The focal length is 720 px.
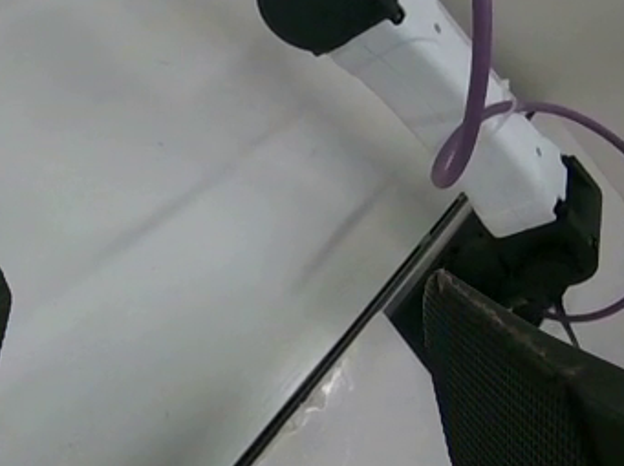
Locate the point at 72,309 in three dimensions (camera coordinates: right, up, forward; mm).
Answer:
(-146, -47, 428)

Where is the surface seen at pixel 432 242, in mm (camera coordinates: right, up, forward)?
(103, -7, 638)

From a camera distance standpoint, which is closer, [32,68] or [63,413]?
[63,413]

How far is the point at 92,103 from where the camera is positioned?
488mm

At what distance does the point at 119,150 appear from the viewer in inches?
19.19

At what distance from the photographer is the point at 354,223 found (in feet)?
1.946

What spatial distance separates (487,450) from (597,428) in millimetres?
36

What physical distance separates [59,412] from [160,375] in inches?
2.66

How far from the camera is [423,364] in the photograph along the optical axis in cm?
57.3

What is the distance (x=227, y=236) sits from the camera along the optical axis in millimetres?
516

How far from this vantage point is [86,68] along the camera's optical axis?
495 mm

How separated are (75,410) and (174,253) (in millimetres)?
125

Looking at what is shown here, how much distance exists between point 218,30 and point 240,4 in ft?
0.139

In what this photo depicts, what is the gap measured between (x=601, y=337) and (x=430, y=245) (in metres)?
0.206

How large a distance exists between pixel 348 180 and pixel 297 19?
21.2 cm

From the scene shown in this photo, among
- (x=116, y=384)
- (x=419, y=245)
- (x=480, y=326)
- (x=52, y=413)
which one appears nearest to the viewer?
(x=480, y=326)

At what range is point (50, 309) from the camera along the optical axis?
1.380ft

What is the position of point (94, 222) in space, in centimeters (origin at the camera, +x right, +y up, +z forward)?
(-14.2, 0.7, 45.7)

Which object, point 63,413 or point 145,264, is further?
point 145,264

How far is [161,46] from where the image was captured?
1.783 ft

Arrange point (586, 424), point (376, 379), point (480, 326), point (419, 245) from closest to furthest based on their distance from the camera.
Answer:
point (586, 424) → point (480, 326) → point (376, 379) → point (419, 245)

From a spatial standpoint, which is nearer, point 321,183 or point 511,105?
point 511,105

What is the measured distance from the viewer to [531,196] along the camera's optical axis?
497 millimetres
